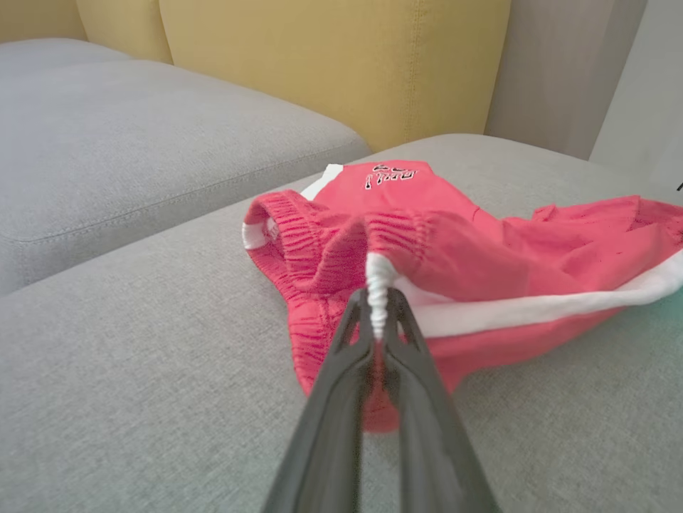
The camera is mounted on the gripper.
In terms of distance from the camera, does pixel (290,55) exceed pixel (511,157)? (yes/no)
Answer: yes
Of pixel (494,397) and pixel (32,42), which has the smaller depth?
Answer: pixel (494,397)
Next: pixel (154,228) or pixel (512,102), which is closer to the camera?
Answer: pixel (154,228)
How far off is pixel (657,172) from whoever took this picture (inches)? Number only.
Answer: 30.9
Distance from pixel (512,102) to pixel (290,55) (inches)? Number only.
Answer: 19.8
